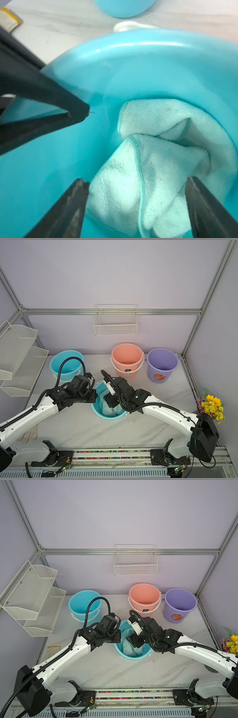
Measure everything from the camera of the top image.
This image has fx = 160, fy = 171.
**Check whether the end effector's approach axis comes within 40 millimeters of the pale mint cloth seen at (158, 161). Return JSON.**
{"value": false}

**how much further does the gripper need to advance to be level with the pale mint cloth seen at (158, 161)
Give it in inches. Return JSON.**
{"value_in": 2.9}

